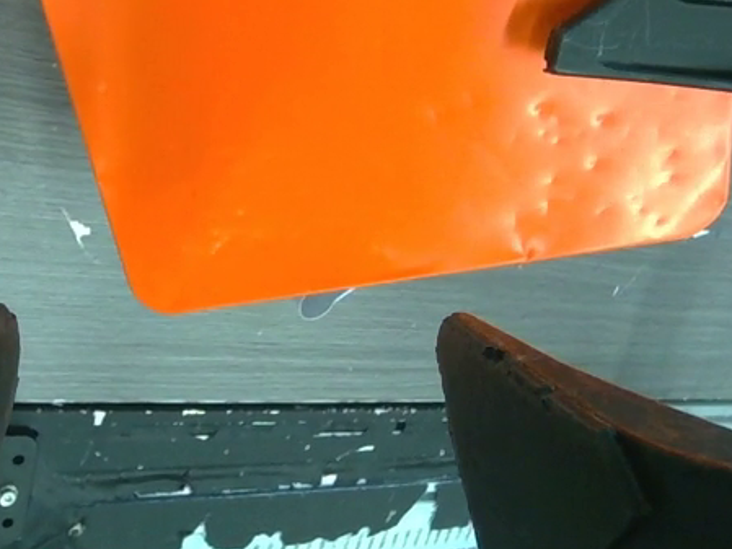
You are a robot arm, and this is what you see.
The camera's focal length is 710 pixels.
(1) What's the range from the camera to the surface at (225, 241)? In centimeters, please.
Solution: 23.4 cm
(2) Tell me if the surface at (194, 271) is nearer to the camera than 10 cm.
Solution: nope
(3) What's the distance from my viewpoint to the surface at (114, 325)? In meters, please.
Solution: 0.371 m
